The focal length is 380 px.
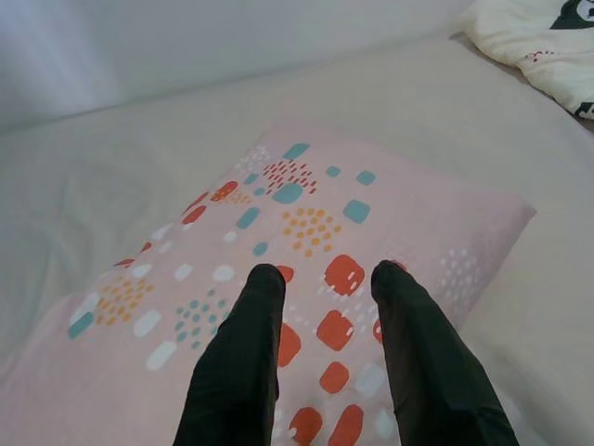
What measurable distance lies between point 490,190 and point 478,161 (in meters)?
0.210

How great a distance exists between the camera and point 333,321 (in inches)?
12.12

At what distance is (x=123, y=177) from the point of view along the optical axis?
2.408ft

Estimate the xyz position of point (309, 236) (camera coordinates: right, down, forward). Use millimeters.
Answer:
(8, 14, 356)

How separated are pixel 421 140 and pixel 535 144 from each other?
17.9 cm

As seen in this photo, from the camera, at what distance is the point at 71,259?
607 mm

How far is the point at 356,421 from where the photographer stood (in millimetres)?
286

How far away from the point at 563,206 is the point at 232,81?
72.2 cm

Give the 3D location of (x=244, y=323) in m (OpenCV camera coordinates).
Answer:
(-0.011, 0.020, 0.075)

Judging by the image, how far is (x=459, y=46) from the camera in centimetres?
86.1

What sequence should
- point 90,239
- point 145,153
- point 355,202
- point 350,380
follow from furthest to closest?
point 145,153
point 90,239
point 355,202
point 350,380

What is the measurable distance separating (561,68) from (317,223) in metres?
0.611

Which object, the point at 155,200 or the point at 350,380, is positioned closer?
the point at 350,380

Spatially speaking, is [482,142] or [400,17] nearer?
[482,142]

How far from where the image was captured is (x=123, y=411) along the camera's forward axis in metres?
0.278

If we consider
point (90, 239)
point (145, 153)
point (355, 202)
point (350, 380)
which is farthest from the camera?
point (145, 153)

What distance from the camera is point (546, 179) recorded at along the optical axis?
0.567 metres

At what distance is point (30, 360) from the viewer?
332 mm

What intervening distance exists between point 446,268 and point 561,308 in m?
0.189

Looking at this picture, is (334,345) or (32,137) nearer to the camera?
(334,345)

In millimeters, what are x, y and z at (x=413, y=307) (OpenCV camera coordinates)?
(24, 18, 81)

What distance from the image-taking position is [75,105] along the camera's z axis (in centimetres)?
89.6

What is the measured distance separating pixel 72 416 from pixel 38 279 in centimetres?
39.2
